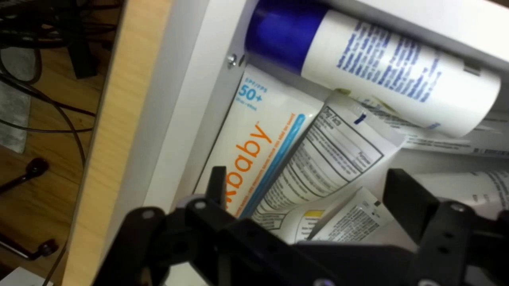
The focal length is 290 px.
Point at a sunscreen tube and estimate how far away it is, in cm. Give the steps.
Position in the image: (396, 74)
Edges: (356, 99), (385, 29)
Apparent size = √((385 - 356)² + (99 - 29)²) = 76 px
Real size ≈ 3.6 cm
Distance from the camera = focal length · real size / apparent size = 290 · 3.6 / 76 = 13.7 cm
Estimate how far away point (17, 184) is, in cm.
120.1
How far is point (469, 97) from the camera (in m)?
0.13
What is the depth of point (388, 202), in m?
0.16
